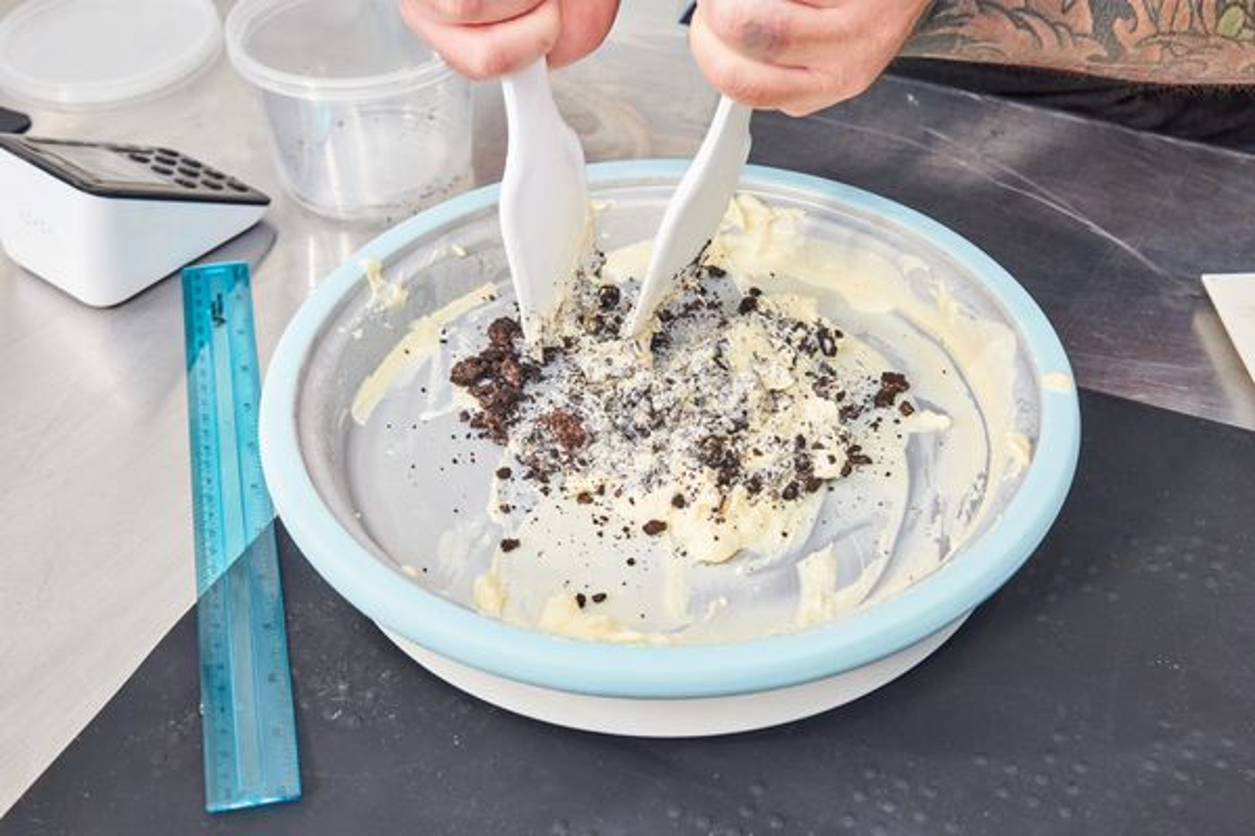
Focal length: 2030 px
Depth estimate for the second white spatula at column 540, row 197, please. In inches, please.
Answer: It's 35.3in away.
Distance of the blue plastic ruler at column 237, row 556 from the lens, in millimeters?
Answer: It's roughly 910mm from the lens.
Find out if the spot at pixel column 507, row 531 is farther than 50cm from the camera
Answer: Yes.
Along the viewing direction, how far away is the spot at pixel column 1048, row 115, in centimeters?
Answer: Looks like 116.2cm.
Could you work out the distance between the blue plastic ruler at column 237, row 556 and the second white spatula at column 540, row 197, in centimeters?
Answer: They're about 21.0cm apart.
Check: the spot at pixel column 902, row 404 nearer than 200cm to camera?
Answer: Yes.
